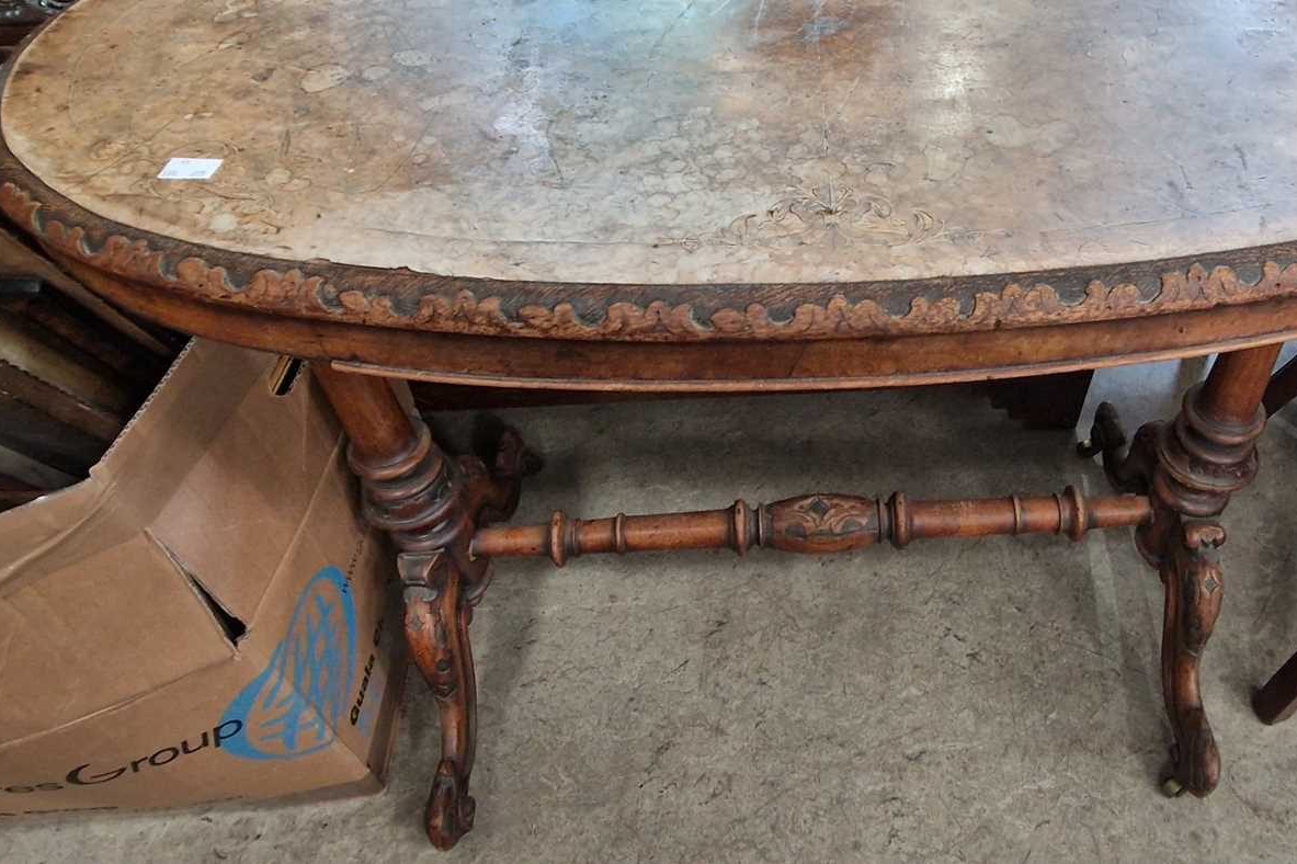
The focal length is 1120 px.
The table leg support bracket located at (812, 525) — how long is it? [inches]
28.3 in.
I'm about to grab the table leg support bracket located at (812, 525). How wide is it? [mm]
58 mm.
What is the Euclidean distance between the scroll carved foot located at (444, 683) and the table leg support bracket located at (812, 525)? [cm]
42.0 cm.
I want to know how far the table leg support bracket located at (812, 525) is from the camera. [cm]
116.1 cm.
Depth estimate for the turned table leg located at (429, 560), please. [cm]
115.4 cm.
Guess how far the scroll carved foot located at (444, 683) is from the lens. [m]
1.175 m.
